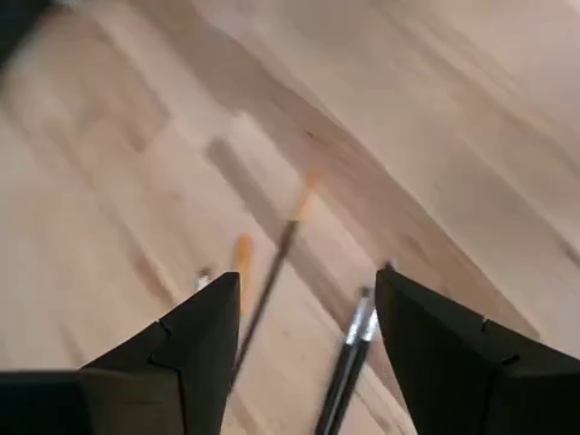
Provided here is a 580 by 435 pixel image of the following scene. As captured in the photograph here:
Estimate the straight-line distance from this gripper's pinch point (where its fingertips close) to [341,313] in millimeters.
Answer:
151

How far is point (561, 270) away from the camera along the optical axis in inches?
8.51

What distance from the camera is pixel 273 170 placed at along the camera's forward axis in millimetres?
274

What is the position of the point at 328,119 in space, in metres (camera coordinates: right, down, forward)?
(0.025, -0.066, 0.264)

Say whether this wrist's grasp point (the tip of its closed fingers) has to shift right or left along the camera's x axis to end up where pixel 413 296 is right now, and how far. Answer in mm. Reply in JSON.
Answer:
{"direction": "right", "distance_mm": 21}

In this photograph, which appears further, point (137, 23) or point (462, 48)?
point (137, 23)

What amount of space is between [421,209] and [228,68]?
172 mm

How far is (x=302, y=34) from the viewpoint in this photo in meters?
0.274

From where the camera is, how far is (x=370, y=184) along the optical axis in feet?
0.827

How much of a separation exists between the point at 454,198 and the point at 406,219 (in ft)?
0.099

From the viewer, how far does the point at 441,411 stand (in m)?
0.073

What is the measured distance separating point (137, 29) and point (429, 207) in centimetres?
27.4

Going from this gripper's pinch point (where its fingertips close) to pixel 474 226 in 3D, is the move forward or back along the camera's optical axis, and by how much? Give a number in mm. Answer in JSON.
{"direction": "forward", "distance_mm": 122}

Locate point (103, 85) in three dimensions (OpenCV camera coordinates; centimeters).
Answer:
(-16.1, -11.4, 32.9)

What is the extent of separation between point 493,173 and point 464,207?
0.025 meters

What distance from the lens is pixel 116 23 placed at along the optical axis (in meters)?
0.329

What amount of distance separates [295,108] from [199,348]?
22.9cm

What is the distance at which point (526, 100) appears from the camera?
227mm

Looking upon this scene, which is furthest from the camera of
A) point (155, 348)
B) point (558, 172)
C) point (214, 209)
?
point (214, 209)

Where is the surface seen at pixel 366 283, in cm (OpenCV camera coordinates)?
(4.8, 4.2, 24.8)

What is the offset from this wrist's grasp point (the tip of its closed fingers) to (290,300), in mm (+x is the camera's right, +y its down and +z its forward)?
(-6, 37, 154)

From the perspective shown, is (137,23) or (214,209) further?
(137,23)

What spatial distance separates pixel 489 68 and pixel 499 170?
0.062 metres

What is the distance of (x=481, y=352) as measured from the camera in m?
0.063

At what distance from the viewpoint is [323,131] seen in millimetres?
265

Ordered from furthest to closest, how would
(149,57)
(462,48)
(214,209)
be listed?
1. (149,57)
2. (214,209)
3. (462,48)
